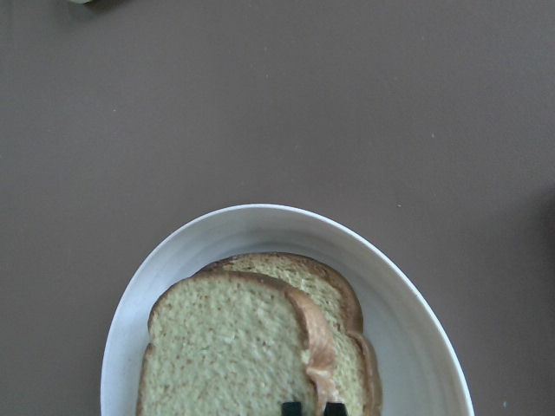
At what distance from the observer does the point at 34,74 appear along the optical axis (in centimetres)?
35.4

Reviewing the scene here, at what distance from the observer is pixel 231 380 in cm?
17.5

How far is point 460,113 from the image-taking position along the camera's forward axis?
0.192 meters

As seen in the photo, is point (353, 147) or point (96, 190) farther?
point (96, 190)

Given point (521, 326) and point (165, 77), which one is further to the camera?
point (165, 77)

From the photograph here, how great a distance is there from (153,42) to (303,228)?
18.9 centimetres

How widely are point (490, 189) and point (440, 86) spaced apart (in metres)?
0.056

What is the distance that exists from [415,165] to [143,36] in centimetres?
22.1

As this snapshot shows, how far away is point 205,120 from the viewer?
261 mm

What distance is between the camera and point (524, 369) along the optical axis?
169 millimetres

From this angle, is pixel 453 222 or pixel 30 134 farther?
pixel 30 134

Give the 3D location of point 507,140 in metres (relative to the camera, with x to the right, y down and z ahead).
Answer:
(0.104, -0.030, 0.181)

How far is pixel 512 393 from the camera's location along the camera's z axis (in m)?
0.170

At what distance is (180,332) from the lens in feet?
0.640

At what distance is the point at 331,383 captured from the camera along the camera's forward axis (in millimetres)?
159

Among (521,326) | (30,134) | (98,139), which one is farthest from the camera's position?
(30,134)

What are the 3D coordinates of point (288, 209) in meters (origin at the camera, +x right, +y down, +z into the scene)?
(0.005, 0.001, 0.198)

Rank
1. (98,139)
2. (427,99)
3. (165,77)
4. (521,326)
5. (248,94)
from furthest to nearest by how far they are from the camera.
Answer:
(98,139) > (165,77) > (248,94) > (427,99) > (521,326)

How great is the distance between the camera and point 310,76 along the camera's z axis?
9.05 inches

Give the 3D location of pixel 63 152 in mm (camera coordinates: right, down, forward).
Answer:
(-173, -43, 323)

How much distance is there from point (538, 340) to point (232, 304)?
13.1cm

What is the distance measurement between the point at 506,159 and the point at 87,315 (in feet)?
0.933

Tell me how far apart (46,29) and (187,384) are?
1.100 ft
